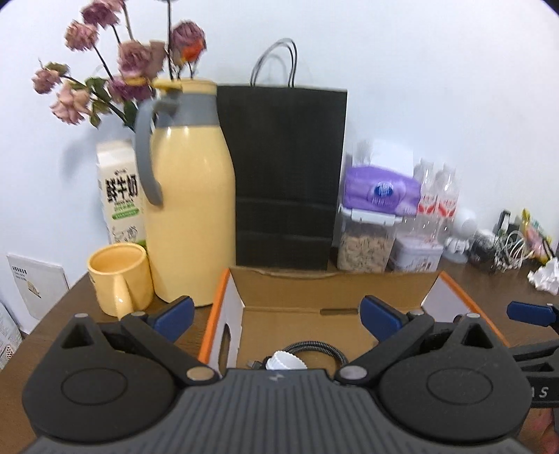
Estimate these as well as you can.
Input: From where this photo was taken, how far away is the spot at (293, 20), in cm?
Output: Close to 41.0 centimetres.
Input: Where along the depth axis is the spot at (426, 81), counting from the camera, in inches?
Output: Close to 17.7 inches.
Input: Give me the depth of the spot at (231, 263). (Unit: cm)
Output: Maybe 38.4 centimetres.
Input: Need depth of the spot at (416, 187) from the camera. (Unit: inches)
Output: Around 15.6 inches.
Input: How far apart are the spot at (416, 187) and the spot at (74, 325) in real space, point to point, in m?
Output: Around 0.464 metres, point to point.
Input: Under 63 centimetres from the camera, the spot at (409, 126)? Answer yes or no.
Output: yes
